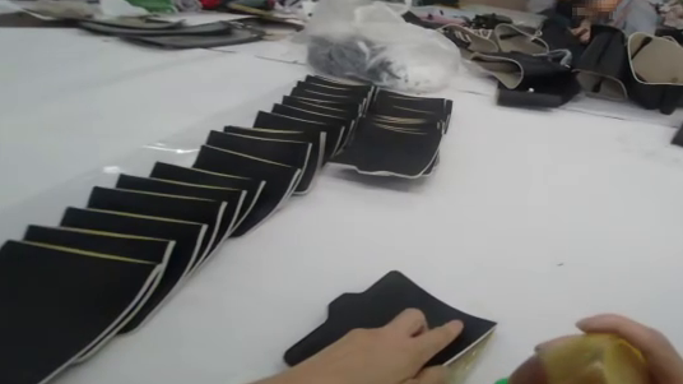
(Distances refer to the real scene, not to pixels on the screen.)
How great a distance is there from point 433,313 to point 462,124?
0.49 metres

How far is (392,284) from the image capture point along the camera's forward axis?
0.37m

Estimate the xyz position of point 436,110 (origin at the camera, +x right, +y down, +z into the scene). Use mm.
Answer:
(162, -189, 675)

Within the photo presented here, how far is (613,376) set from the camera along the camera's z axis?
167 millimetres

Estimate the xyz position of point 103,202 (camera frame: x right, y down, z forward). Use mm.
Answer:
(-206, 11, 467)

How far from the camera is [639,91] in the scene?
78.4cm

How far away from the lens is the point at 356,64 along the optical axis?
0.88m

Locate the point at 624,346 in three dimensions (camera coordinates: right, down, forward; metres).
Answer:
(0.148, 0.113, 0.182)

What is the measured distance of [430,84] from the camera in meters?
0.86

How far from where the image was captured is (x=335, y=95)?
71.5 centimetres

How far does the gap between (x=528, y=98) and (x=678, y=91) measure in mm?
399

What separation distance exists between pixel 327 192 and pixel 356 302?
0.22 m

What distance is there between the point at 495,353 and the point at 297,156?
0.36 m

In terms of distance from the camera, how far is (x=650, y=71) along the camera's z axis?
2.764ft

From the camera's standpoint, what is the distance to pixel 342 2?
2.665ft

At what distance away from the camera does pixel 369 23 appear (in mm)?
821
